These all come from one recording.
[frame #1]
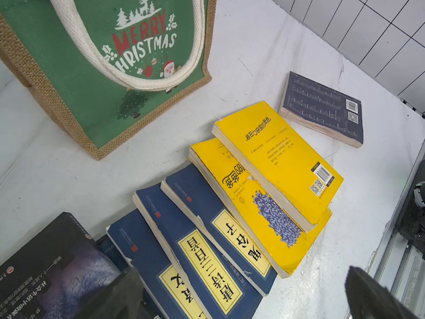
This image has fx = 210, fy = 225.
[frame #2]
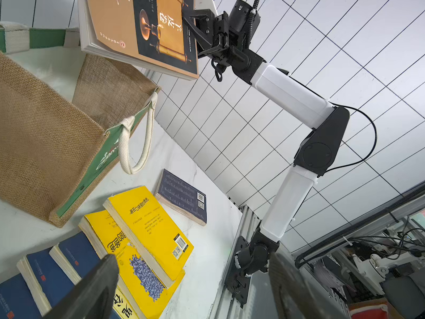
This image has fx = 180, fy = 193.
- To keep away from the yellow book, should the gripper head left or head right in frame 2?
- right
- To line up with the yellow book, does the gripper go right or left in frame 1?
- right
